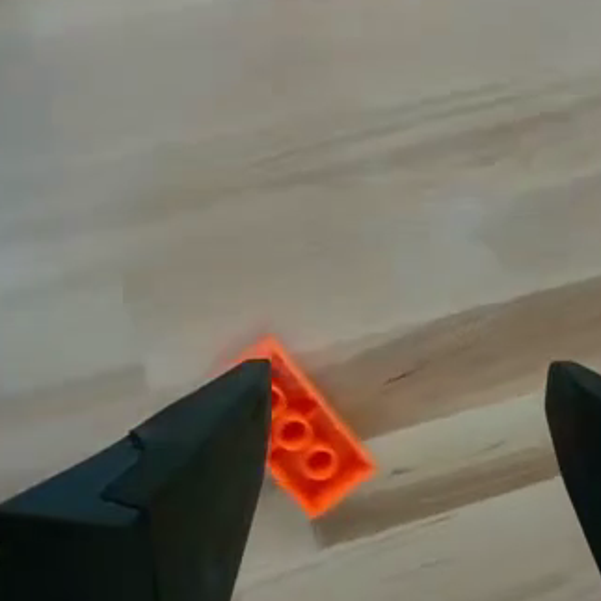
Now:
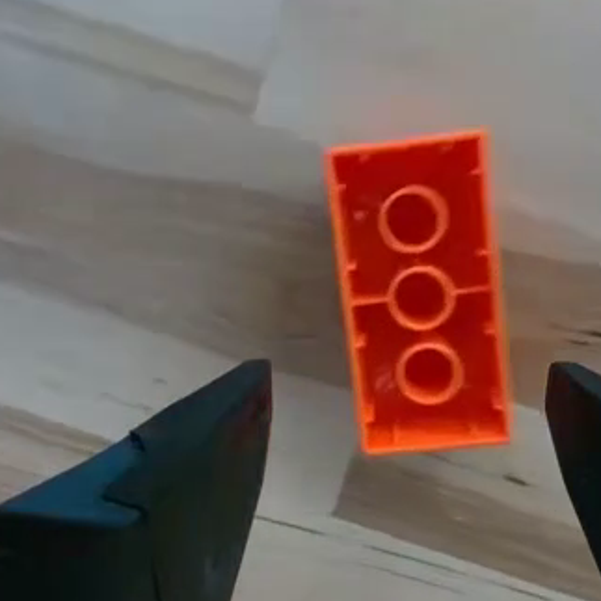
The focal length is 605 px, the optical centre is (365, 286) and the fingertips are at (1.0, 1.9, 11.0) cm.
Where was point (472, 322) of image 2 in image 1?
[323, 428]
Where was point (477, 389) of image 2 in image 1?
[346, 456]
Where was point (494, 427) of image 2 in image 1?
[365, 468]
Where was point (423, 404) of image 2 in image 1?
[325, 479]
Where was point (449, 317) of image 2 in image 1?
[312, 432]
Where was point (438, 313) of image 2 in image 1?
[305, 434]
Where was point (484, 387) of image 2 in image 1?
[350, 452]
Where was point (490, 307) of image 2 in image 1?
[327, 417]
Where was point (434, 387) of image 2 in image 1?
[325, 468]
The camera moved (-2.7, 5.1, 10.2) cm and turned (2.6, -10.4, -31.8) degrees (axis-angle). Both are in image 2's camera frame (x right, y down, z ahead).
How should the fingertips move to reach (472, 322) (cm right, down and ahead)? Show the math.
In image 1: (323, 428)
Lens distortion: small
Corrected for the turn = (323, 428) rotated by (-2.6, 10.4, 31.8) degrees = (351, 441)
Disparity in x = 351 - 472 = -121 px
Pixels from centre = 351 - 365 = -14 px
Depth = (focal length * move right - pixels from centre * move ahead) / disparity = (605 * (-2.7) - (-14) * 10.2) / (-121) = (-1633.5 - (-142.8)) / (-121) = -1490.7 / (-121) = 12.3 cm
Right of the camera = (x - centre x) * depth / focal length = (472 - 365) * 12.3 / 605 = 2.2 cm
Down from the camera = (y - centre y) * depth / focal length = (322 - 286) * 12.3 / 605 = 0.7 cm
From the fingertips = (right, down, depth) - fingertips = (2.2, 0.7, 12.3) - (1.0, 1.9, 11.0) = (1.2, -1.2, 1.3) cm
If I closed now, would that point be between the fingertips? no
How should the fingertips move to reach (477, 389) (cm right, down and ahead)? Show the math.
In image 1: (346, 456)
Lens distortion: small
Corrected for the turn = (346, 456) rotated by (-2.6, 10.4, 31.8) degrees = (356, 478)
Disparity in x = 356 - 477 = -121 px
Pixels from centre = 356 - 365 = -9 px
Depth = (focal length * move right - pixels from centre * move ahead) / disparity = (605 * (-2.7) - (-9) * 10.2) / (-121) = (-1633.5 - (-91.8)) / (-121) = -1541.7 / (-121) = 12.7 cm
Right of the camera = (x - centre x) * depth / focal length = (477 - 365) * 12.7 / 605 = 2.4 cm
Down from the camera = (y - centre y) * depth / focal length = (389 - 286) * 12.7 / 605 = 2.2 cm
From the fingertips = (right, down, depth) - fingertips = (2.4, 2.2, 12.7) - (1.0, 1.9, 11.0) = (1.4, 0.3, 1.7) cm
If I closed now, would that point be between the fingertips? no
